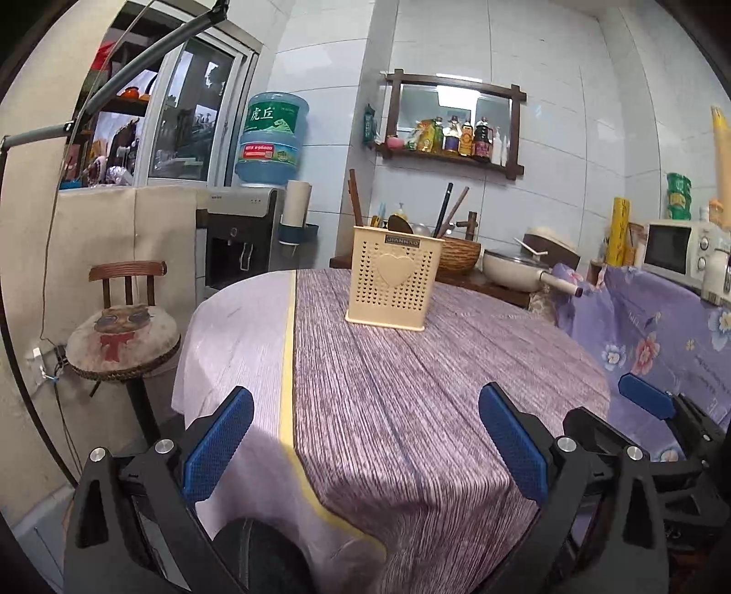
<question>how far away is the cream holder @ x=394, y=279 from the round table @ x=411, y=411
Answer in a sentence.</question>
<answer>My estimate is 227 millimetres.</answer>
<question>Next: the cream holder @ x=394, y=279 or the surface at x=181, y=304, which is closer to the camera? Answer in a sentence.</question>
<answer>Pretty sure it's the cream holder @ x=394, y=279.</answer>
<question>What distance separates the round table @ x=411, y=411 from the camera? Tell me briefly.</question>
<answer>252 millimetres or so.</answer>
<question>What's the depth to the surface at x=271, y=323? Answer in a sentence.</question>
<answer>The depth is 404 millimetres.</answer>
